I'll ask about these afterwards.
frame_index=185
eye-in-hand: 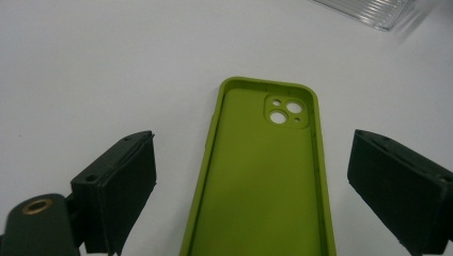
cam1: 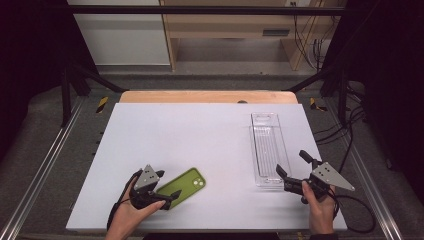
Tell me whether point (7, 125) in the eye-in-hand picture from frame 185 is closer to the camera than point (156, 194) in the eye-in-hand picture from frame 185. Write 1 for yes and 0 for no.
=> 0
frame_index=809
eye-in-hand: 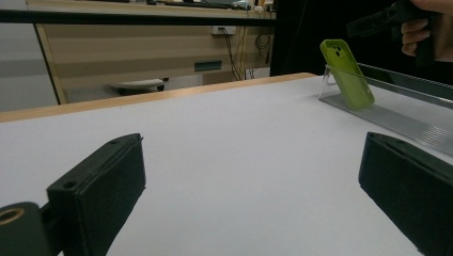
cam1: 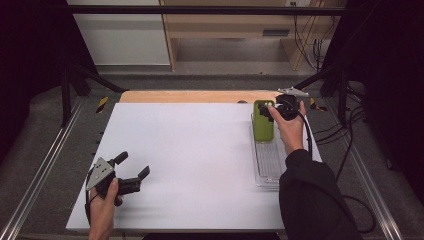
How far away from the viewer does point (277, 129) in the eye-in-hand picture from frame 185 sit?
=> 171 mm
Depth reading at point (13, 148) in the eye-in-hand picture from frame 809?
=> 272 mm
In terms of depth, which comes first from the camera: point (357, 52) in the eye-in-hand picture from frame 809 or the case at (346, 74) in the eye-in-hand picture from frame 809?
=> the case at (346, 74) in the eye-in-hand picture from frame 809
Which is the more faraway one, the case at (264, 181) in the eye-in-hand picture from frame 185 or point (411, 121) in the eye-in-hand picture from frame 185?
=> point (411, 121) in the eye-in-hand picture from frame 185
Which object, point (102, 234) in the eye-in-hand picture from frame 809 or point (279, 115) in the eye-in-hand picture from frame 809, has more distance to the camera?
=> point (279, 115) in the eye-in-hand picture from frame 809
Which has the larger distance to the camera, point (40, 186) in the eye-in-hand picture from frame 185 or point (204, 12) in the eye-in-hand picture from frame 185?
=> point (204, 12) in the eye-in-hand picture from frame 185
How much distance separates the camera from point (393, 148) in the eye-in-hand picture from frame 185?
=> 76 mm
